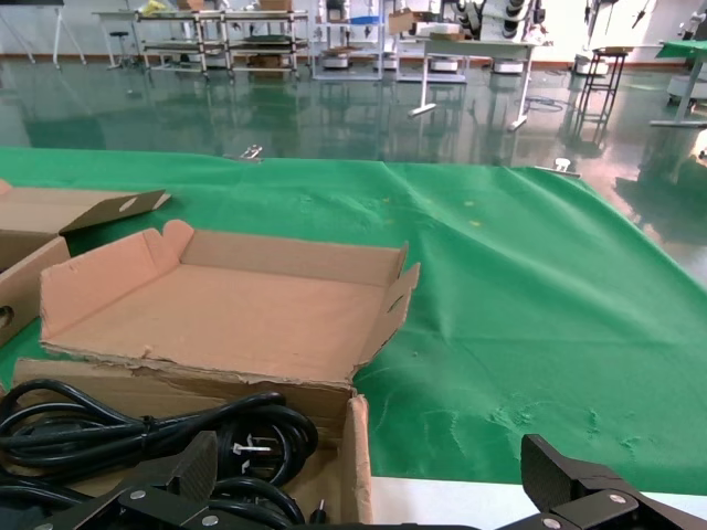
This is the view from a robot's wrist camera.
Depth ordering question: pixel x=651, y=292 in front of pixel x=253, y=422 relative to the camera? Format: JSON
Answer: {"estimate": false}
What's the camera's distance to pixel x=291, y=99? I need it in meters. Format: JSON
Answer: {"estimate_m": 3.84}
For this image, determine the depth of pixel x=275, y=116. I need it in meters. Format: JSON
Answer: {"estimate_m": 3.48}
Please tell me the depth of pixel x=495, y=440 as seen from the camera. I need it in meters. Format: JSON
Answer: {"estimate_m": 0.27}
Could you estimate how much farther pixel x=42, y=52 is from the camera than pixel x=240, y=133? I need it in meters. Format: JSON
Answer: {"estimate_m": 1.79}
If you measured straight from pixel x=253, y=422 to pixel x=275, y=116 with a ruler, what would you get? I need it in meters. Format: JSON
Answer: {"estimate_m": 3.54}
